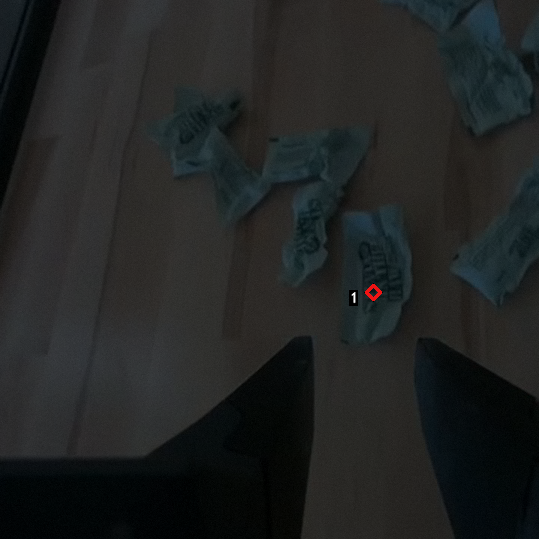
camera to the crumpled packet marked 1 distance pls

Maybe 20.3 cm.

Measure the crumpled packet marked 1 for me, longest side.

around 5.6 cm

